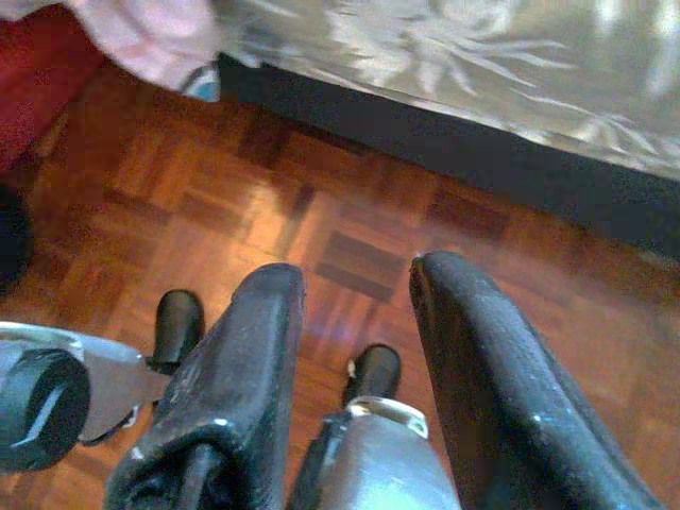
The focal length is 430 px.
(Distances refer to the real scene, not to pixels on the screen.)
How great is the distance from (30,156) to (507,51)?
792mm

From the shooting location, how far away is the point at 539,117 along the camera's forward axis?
0.44 metres

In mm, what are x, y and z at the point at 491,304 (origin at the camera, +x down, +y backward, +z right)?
(9, -69, 26)

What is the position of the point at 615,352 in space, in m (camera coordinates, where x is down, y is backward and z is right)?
(0.158, -0.650, 0.438)

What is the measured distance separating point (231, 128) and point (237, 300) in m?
0.70

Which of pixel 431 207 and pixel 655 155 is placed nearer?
pixel 655 155

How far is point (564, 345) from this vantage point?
2.164 ft

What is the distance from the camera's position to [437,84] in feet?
1.47

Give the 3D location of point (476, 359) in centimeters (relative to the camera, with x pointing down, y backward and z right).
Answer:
(1.6, -6.3, 2.1)

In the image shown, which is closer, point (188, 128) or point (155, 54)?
point (155, 54)

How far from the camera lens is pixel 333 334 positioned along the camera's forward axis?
0.68m

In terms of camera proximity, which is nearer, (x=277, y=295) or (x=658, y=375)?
(x=277, y=295)

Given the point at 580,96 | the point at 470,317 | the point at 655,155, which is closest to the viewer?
the point at 470,317

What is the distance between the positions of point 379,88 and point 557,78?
195 mm

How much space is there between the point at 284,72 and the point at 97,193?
16.21 inches

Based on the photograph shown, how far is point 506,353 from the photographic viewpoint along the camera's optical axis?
2.36 inches

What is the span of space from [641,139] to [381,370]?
16.80 inches

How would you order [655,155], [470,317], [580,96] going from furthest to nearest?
[655,155] > [580,96] > [470,317]

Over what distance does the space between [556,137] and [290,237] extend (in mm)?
409

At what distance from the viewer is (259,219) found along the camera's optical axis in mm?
704

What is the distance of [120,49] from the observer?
1.242 feet

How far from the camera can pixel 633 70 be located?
33.7cm

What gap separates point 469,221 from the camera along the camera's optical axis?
679 millimetres
